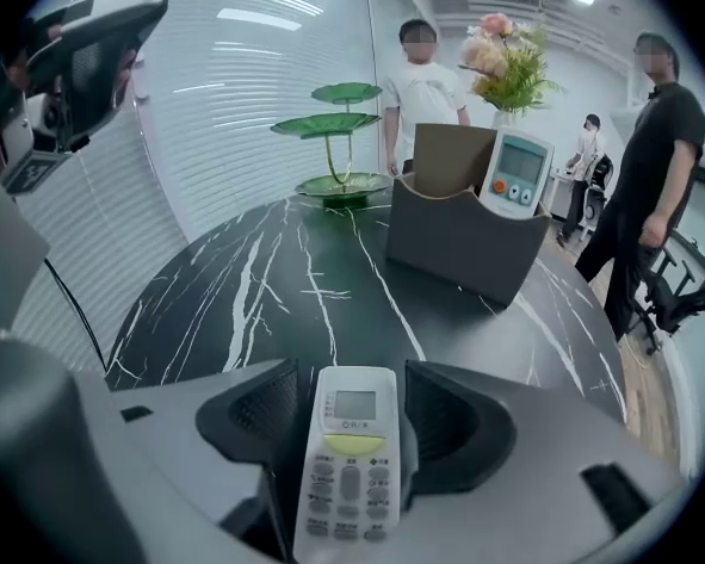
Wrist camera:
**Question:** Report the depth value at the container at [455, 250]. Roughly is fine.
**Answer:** 176 mm, roughly.

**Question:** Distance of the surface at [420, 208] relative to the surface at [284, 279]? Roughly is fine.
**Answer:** About 183 mm, straight-line.

